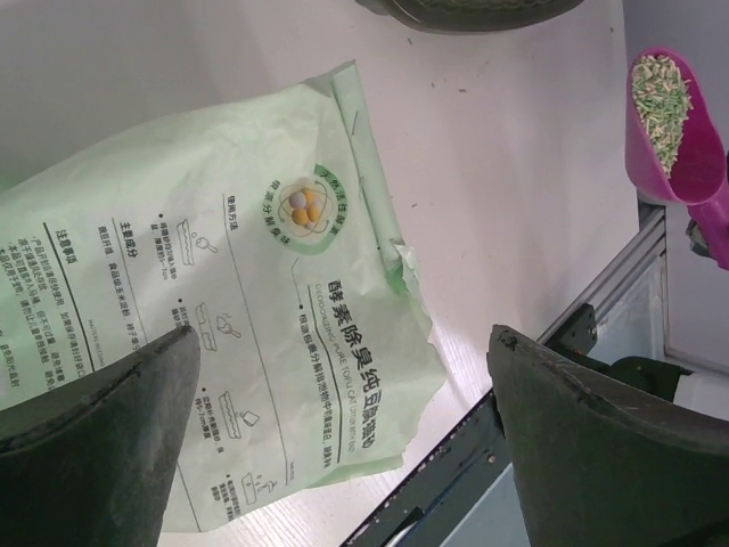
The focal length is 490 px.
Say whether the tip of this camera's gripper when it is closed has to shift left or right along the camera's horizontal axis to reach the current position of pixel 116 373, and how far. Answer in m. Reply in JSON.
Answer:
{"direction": "left", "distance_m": 0.046}

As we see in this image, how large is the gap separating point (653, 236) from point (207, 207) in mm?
702

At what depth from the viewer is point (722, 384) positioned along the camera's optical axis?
2.616 ft

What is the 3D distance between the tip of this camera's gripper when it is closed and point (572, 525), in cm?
7.8

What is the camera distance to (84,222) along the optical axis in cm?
20.4

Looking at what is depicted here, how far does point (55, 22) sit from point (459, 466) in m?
0.532

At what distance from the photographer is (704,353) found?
32.38 inches

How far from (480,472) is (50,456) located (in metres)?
0.573

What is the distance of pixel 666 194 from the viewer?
32.4cm

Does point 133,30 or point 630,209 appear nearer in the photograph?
point 133,30

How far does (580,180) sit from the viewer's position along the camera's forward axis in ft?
1.889

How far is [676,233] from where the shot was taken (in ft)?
2.423

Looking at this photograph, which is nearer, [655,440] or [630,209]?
[655,440]

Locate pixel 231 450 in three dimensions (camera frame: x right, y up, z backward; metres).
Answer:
(-0.066, -0.088, -0.239)

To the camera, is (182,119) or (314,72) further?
(314,72)

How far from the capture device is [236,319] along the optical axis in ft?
0.796

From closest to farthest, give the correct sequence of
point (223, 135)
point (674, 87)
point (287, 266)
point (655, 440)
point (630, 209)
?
point (655, 440)
point (223, 135)
point (287, 266)
point (674, 87)
point (630, 209)

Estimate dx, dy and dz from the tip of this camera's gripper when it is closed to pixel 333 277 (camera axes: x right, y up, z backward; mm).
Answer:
(-11, 16, -122)

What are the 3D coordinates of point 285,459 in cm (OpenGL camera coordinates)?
(-4.2, -9.9, -25.8)

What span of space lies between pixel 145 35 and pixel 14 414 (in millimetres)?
253

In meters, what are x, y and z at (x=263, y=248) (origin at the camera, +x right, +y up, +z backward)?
(-0.052, 0.013, -0.250)

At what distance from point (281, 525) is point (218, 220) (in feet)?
0.968

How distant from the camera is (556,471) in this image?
101mm

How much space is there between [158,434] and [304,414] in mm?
144

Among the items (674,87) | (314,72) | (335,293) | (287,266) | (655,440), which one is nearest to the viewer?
(655,440)

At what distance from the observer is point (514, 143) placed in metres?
0.487

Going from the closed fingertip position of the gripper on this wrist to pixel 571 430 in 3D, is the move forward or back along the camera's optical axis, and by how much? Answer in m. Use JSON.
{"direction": "back", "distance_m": 0.054}
